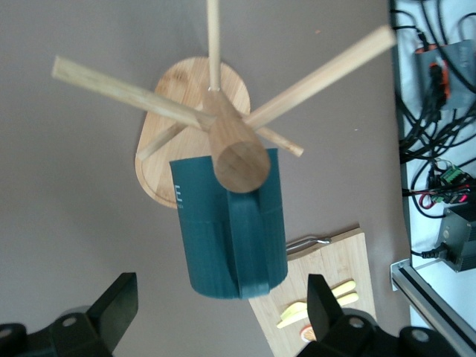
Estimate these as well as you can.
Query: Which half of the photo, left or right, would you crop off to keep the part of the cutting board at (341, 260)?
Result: left
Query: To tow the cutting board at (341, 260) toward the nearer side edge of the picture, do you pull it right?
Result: yes
